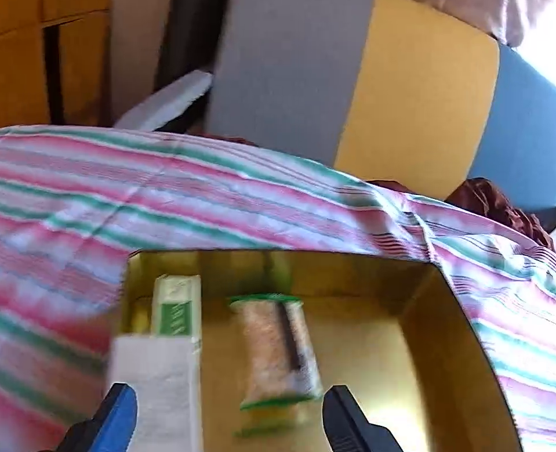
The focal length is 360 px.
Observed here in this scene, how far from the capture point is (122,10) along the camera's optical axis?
107.2 cm

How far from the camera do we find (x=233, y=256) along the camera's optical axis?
280 mm

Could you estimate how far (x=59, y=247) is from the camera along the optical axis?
1.007 feet

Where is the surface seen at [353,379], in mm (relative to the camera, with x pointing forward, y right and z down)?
(261, 64, 119)

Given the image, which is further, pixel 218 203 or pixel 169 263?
pixel 218 203

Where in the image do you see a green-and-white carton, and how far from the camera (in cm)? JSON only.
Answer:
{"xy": [180, 313], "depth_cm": 24.1}

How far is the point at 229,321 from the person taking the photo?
0.920ft

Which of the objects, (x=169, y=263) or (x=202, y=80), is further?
(x=202, y=80)

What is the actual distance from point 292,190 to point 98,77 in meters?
1.07

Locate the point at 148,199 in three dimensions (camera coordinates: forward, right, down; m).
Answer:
(0.393, -0.148, -0.034)

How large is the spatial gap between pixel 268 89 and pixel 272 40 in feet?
0.46

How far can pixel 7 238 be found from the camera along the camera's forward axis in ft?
0.99

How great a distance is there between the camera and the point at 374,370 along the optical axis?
0.27m

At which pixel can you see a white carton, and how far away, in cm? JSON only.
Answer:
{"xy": [162, 429], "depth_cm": 15.1}

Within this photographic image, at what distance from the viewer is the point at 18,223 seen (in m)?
0.32

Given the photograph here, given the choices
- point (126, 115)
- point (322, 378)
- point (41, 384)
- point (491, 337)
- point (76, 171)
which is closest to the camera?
point (41, 384)

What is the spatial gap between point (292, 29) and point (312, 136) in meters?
0.30

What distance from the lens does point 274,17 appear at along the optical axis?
85.2 centimetres

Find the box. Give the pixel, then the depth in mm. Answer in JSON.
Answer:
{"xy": [434, 365], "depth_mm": 287}

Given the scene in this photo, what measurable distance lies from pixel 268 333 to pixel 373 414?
0.10 meters
